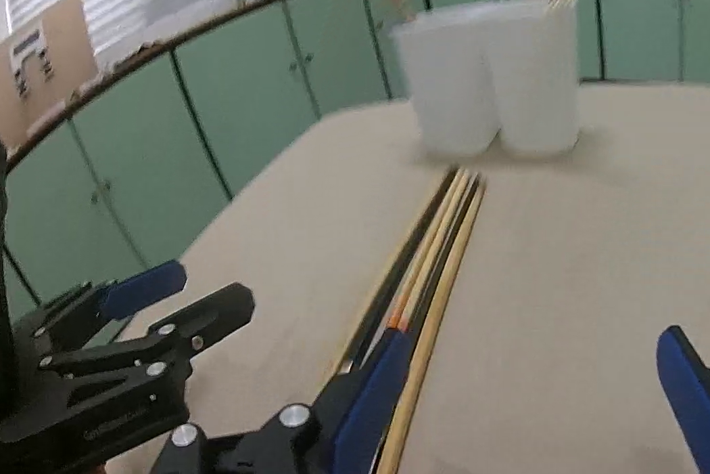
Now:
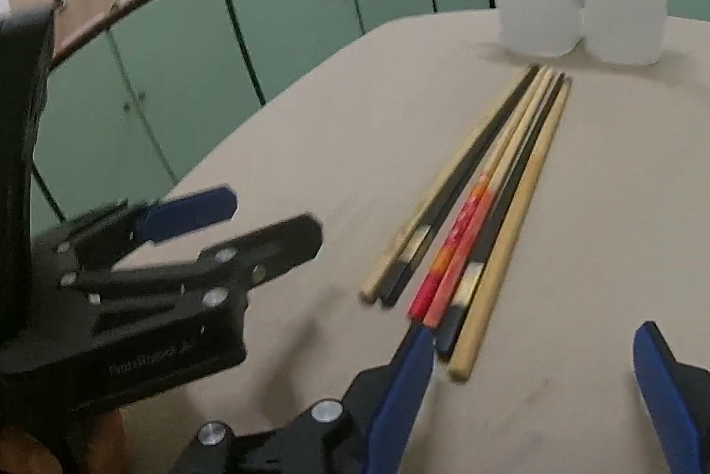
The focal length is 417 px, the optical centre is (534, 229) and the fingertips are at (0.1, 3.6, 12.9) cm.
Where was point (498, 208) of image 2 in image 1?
[410, 337]
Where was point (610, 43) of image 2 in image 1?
[524, 136]
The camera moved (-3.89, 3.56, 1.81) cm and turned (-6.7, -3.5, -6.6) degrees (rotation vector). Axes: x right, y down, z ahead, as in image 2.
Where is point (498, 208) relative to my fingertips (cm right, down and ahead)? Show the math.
Match in image 1: (410, 337)
Lens distortion: too large to triangulate
Estimated depth ≈ 19.6 cm
Right of the camera = (x - centre x) × depth / focal length = (498 - 534) × 19.6 / 417 = -1.7 cm
Down from the camera = (y - centre y) × depth / focal length = (208 - 229) × 19.6 / 417 = -1.0 cm
From the fingertips = (right, down, depth) - fingertips = (-1.7, -1.0, 19.6) - (0.1, 3.6, 12.9) = (-1.8, -4.6, 6.7) cm
Would closing now pinch that exact spot? no
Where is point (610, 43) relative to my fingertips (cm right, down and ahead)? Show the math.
Match in image 1: (524, 136)
Lens distortion: too large to triangulate
Estimated depth ≈ 31.2 cm
Right of the camera ≈ 6.3 cm
Down from the camera ≈ -15.1 cm
From the fingertips = (right, down, depth) - fingertips = (6.3, -15.1, 31.2) - (0.1, 3.6, 12.9) = (6.2, -18.7, 18.3) cm
Would closing now pinch that exact spot? no
